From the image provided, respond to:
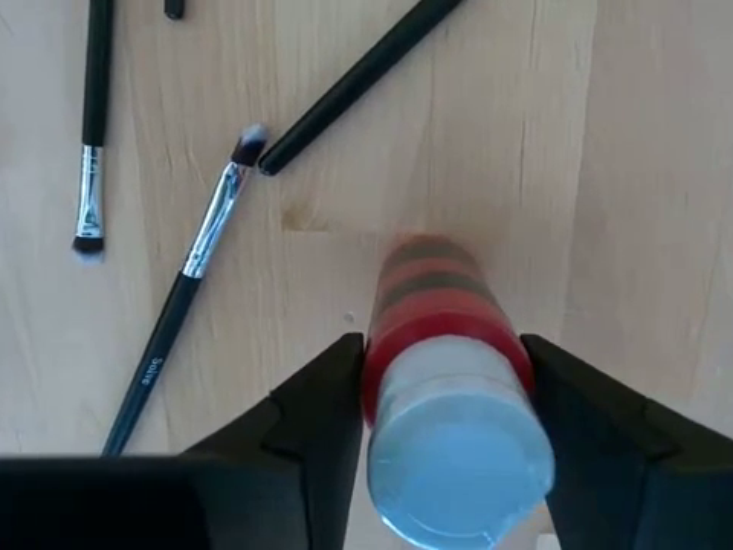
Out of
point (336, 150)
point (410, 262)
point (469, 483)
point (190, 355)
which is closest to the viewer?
point (469, 483)

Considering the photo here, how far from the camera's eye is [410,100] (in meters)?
0.150

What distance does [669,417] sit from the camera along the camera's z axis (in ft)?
0.218

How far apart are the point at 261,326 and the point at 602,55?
138mm

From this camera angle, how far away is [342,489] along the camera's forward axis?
83 millimetres

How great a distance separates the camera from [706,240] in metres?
0.151

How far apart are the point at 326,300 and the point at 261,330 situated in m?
0.026

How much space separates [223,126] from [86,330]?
9.0 cm

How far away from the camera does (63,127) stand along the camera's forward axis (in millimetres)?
165

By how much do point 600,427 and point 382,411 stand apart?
3.1 cm

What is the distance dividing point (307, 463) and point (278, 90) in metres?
0.123

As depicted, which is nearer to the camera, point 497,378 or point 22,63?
point 497,378

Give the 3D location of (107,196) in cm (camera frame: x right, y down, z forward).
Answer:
(-8.5, -2.6, 16.9)

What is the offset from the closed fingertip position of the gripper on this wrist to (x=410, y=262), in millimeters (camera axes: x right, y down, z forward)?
(-6, -21, 26)

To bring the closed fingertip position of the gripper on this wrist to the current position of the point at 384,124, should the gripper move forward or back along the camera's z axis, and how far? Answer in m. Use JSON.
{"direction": "forward", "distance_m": 0.045}

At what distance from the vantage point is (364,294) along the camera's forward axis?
16.8 centimetres

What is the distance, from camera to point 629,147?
146mm

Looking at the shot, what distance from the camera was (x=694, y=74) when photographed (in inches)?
5.46

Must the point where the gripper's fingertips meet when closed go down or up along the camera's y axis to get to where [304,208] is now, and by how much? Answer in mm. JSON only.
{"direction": "up", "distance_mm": 39}

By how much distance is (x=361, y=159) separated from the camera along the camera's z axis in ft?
0.513

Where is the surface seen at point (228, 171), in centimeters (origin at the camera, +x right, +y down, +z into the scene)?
(-4.3, -3.2, 15.8)

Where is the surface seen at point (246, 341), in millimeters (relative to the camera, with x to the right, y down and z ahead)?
(-42, 23, 178)

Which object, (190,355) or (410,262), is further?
(190,355)

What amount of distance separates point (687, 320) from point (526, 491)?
12.4cm

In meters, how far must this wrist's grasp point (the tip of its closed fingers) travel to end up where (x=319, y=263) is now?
0.071

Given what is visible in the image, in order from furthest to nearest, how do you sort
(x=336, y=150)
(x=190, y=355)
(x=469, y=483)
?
(x=190, y=355), (x=336, y=150), (x=469, y=483)
